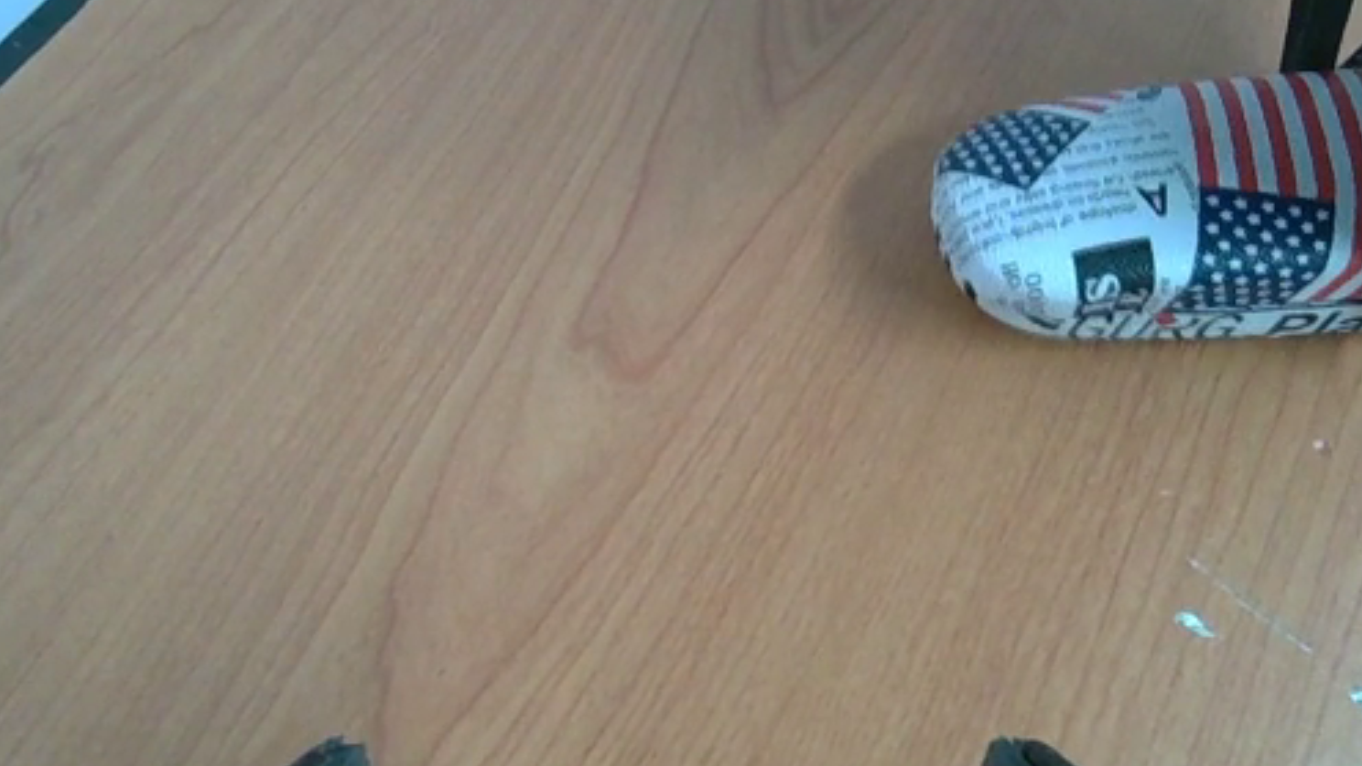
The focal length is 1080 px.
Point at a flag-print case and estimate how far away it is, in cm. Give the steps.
Position in the image: (1228, 210)
Edge pixels: (1212, 82), (1226, 335)
Apparent span = sqrt((1226 - 1212)^2 + (335 - 82)^2) = 253 px
Real span ≈ 5.5 cm
Depth = focal length * real span / apparent span = 1080 * 5.5 / 253 = 23.5 cm
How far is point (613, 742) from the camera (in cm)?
21.8
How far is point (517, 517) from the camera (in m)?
0.240
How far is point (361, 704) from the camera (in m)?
0.224
